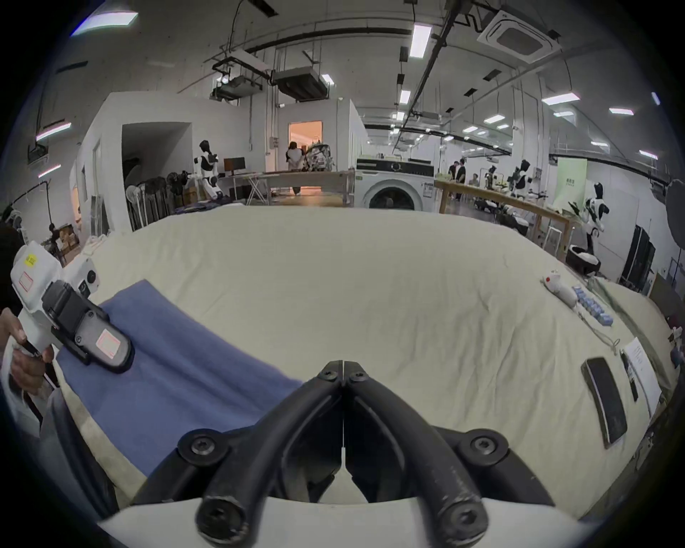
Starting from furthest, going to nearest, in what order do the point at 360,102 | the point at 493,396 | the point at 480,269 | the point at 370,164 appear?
the point at 360,102, the point at 370,164, the point at 480,269, the point at 493,396

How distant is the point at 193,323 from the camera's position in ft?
0.798

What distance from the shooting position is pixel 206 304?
292 mm

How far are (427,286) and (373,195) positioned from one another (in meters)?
1.254

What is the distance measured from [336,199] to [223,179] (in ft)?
14.724

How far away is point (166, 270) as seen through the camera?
0.376 m

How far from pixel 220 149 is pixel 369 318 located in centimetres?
619.7

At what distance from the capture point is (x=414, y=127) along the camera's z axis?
651.3 cm

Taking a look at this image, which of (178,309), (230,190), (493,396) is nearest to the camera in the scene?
(493,396)

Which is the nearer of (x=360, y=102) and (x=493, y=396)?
(x=493, y=396)

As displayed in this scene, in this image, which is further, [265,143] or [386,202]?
[265,143]

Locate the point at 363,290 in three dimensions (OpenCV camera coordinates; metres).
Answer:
(0.036, 0.029, 0.342)

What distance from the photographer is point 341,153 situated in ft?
18.231

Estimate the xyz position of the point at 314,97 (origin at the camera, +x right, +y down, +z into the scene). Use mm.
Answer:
(-855, -5326, 4560)

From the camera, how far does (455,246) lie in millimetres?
536

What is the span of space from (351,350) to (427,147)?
8.830m

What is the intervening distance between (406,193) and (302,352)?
57.34 inches

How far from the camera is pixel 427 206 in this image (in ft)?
4.582

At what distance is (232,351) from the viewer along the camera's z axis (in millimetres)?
215

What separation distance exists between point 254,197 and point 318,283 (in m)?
5.177

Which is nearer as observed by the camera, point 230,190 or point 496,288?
point 496,288

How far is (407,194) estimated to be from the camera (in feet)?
4.585

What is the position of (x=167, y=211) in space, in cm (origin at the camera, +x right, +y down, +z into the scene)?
(-415.3, -150.0, 349.0)
